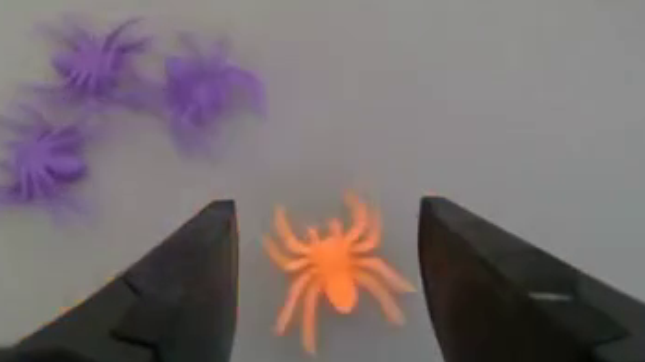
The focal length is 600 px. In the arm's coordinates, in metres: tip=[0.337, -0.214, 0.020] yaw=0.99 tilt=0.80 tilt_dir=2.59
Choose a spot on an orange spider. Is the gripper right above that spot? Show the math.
Orange spider: at (329, 272)
Where the gripper would land: (319, 262)
Gap right in the picture: about 0.002 m
Gap up in the picture: about -0.002 m
Picture right, in the arm's axes = (cos(yaw), sin(yaw)) = (cos(0.99), sin(0.99)) = (0.549, 0.836)
Picture up, in the arm's axes = (-sin(yaw), cos(yaw)) = (-0.836, 0.549)
Move = gap right * picture right + gap up * picture up = 0.002 * (0.549, 0.836) + (-0.002) * (-0.836, 0.549) = (0.003, 0.001) m
Goal = tip + move = (0.337, -0.214) + (0.003, 0.001) = (0.340, -0.213) m
Distance to move = sqrt(0.003^2 + 0.001^2) = 0.003 m
Lined up (within 0.02 m)? 0.003 < 0.02, so yes
